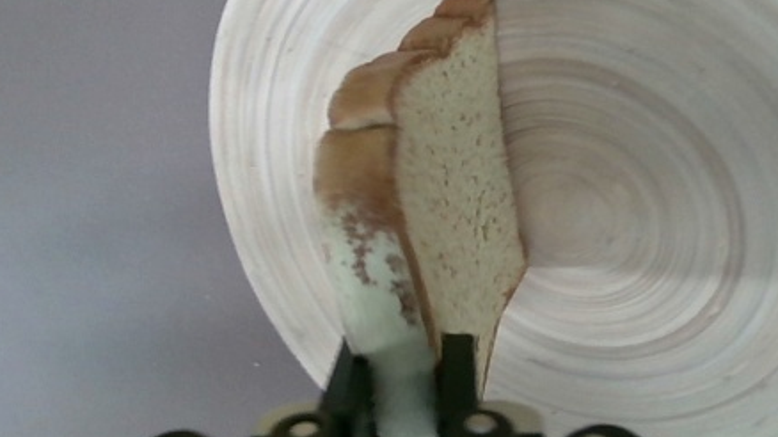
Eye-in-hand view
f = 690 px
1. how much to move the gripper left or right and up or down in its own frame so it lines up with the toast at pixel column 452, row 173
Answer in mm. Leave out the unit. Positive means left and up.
(-11, 45)
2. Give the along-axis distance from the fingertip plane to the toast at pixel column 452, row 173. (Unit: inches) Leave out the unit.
0.6
